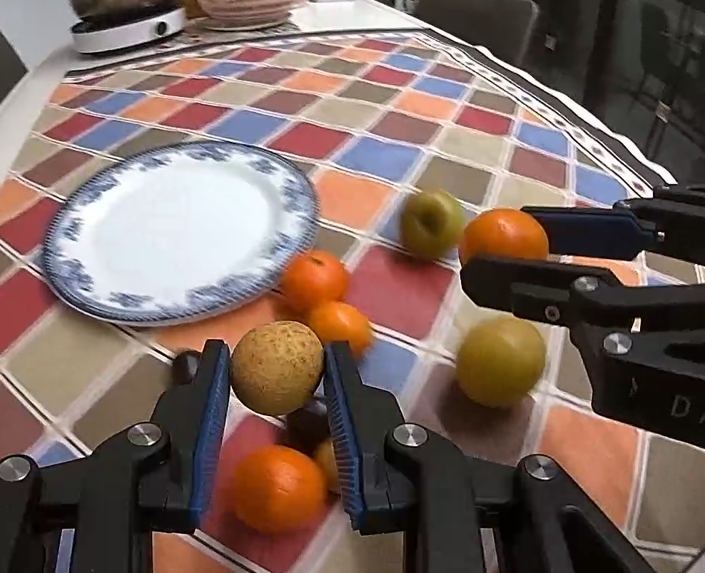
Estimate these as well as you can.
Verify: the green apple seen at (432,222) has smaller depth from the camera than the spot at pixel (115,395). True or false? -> False.
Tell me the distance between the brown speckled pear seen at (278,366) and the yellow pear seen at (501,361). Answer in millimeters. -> 132 mm.
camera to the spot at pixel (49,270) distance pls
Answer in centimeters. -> 25.4 cm.
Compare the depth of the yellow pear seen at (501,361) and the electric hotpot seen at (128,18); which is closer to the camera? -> The yellow pear.
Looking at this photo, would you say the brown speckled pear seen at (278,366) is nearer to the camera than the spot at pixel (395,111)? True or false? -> True.
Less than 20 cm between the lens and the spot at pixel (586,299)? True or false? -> True.
